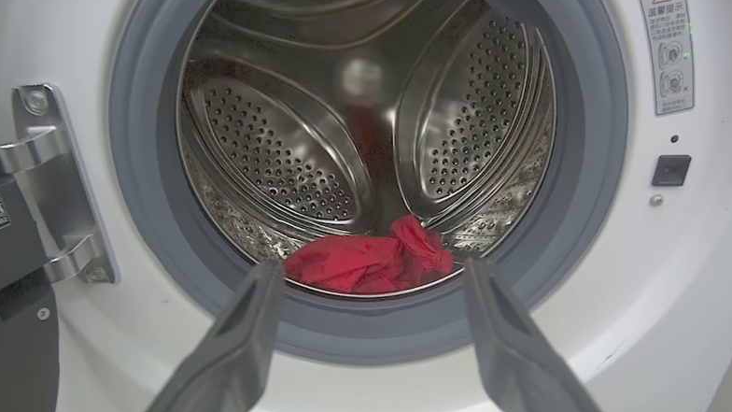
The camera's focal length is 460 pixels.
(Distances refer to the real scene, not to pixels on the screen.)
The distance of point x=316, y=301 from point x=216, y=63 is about 402 millimetres.
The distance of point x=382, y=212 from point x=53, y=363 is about 517 millimetres.
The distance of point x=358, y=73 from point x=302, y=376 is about 433 millimetres.
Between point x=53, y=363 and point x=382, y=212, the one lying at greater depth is point x=382, y=212.
